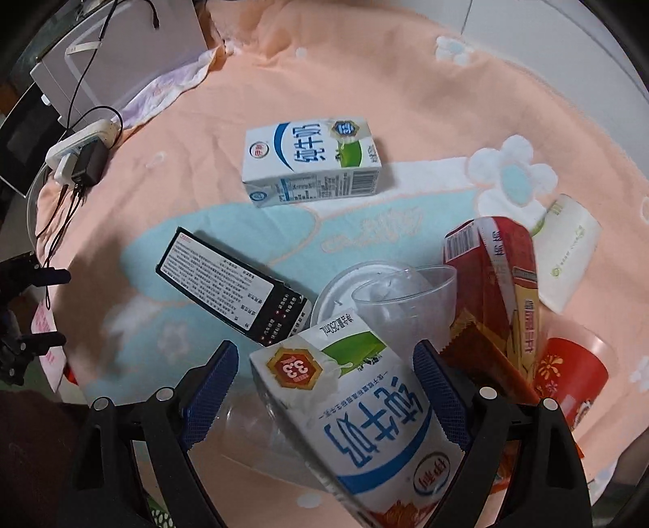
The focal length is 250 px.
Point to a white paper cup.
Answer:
(568, 252)

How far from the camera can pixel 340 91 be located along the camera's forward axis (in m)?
0.24

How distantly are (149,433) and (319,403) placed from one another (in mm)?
70

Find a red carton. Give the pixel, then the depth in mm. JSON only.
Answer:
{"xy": [495, 276], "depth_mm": 123}

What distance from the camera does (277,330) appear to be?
0.16 m

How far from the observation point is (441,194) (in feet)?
0.69

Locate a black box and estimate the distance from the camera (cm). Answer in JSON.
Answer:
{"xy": [231, 284], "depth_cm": 16.9}

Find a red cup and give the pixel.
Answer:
(568,378)

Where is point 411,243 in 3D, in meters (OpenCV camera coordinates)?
(0.073, -0.027, 0.197)

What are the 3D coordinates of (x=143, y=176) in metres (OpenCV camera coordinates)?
(-0.218, -0.120, 0.225)

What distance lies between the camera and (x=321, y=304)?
181mm

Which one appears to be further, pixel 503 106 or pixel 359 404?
pixel 503 106

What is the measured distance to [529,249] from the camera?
12.3 centimetres

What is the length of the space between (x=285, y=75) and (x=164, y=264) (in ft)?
0.98

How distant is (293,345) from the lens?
117 mm

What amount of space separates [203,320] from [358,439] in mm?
149

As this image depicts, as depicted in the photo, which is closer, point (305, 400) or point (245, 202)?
point (305, 400)

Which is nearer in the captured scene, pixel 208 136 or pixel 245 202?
pixel 245 202

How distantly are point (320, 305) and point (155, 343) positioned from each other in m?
0.15

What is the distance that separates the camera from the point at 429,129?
0.690ft

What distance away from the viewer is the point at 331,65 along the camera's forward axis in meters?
0.23
